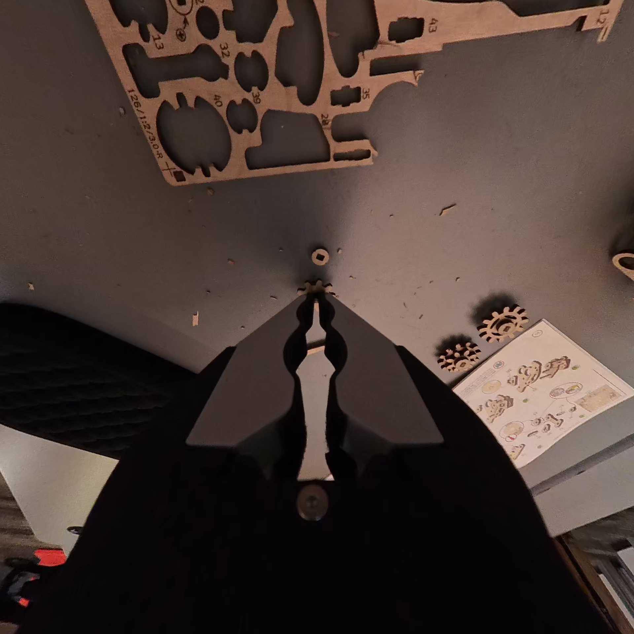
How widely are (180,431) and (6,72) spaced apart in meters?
0.158

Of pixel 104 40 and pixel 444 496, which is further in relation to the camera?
pixel 104 40

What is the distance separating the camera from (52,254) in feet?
0.485

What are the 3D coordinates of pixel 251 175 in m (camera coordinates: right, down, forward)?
(-0.031, -0.066, 0.125)

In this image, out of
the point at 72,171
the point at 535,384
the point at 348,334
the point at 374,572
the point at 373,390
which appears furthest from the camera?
the point at 535,384

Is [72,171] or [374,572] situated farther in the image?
[72,171]

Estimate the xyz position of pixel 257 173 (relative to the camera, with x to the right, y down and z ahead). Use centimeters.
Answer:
(-2.8, -6.7, 12.4)

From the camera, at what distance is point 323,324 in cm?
12.7

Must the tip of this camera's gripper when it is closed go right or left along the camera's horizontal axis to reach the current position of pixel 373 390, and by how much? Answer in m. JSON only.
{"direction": "right", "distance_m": 0.018}

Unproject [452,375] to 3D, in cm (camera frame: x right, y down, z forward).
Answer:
(10.7, 4.6, 21.0)

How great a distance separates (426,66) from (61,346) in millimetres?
240

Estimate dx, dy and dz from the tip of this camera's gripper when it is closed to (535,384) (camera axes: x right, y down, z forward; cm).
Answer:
(17.8, 6.8, 6.2)

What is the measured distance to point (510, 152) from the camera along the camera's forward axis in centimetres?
12.4

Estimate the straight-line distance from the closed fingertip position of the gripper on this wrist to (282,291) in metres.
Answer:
0.023

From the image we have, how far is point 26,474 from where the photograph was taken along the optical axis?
286mm

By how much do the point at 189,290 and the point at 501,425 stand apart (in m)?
0.279

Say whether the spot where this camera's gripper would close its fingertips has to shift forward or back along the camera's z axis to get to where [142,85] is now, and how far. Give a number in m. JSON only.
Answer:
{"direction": "back", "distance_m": 0.047}

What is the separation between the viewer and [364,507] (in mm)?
49

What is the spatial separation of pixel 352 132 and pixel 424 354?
5.89 inches

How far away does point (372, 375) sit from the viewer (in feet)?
0.273

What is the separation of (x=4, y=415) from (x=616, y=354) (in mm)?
457

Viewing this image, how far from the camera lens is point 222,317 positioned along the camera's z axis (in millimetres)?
175

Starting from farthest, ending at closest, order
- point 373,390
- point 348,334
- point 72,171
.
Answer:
point 72,171
point 348,334
point 373,390

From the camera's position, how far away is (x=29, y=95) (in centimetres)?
10.9

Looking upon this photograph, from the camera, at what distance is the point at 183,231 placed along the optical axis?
142 millimetres

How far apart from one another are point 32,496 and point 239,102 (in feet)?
1.567

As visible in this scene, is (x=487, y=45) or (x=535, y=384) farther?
(x=535, y=384)
